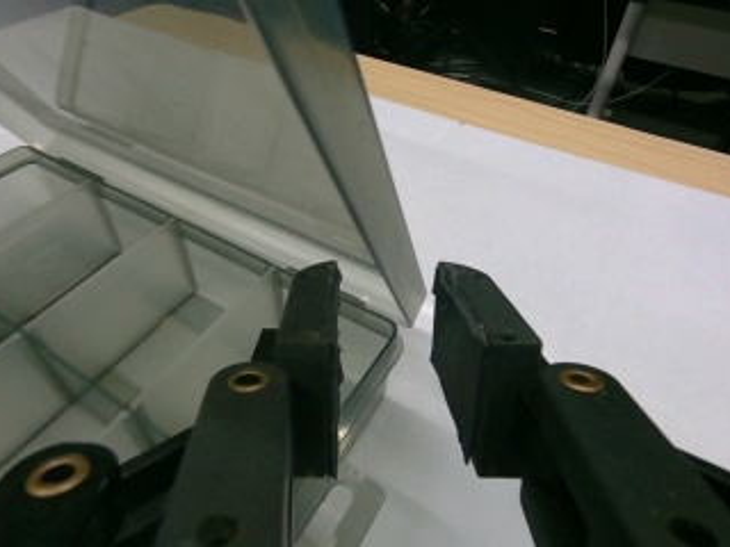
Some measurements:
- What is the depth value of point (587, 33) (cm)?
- Maybe 159.1cm.
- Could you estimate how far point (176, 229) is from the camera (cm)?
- Somewhere near 18.6cm.
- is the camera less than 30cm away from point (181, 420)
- Yes
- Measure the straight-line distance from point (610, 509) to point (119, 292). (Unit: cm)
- I'd say 17.0cm.
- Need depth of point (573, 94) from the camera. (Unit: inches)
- Roughly 63.9in from the viewpoint.
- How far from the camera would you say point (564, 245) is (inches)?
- Roughly 9.5in.
